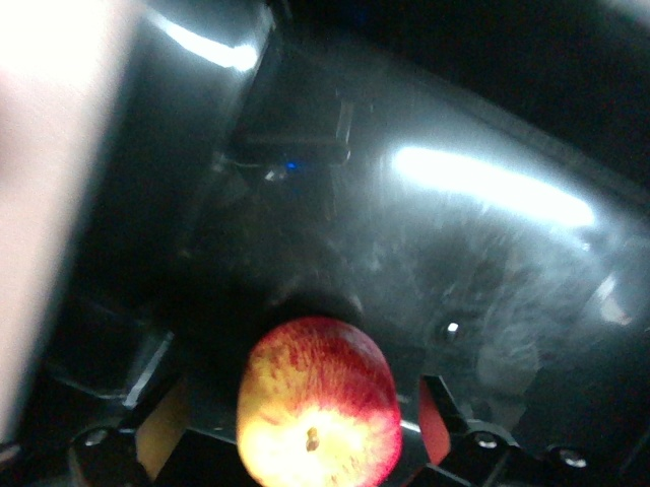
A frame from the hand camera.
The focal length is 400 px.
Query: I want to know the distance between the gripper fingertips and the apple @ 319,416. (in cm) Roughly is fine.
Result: 2 cm
